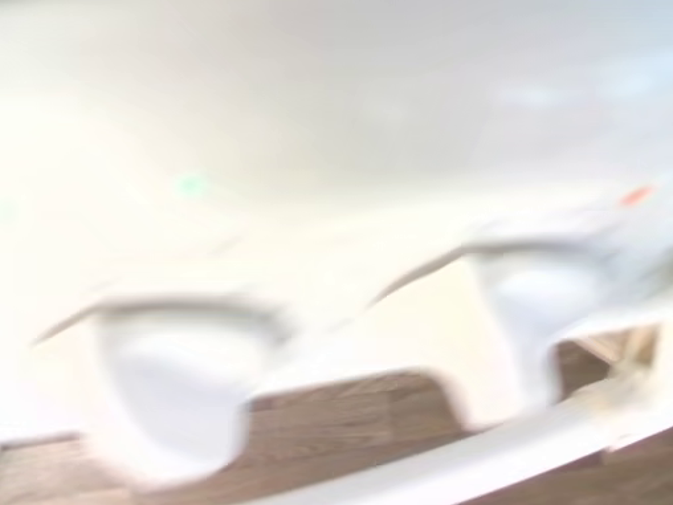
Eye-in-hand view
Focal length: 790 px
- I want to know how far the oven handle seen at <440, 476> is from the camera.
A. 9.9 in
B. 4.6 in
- A. 9.9 in
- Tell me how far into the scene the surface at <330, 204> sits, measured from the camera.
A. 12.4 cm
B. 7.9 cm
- A. 12.4 cm
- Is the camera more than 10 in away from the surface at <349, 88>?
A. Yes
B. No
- B. No
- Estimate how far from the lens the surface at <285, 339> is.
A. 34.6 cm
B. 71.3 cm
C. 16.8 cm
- C. 16.8 cm
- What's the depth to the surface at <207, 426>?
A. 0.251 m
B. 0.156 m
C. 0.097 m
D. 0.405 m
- B. 0.156 m
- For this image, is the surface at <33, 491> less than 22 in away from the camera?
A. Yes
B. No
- B. No
